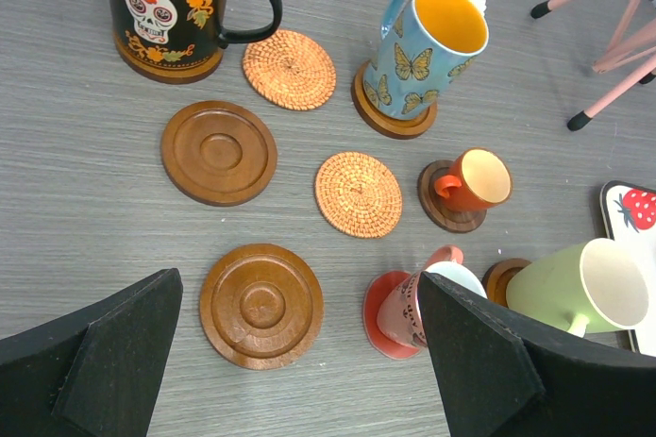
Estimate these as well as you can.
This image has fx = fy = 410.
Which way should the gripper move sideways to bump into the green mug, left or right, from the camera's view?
right
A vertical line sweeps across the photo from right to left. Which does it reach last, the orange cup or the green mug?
the orange cup
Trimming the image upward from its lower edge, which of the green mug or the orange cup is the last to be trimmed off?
the orange cup
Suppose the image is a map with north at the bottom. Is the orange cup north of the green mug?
no
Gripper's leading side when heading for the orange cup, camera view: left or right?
right
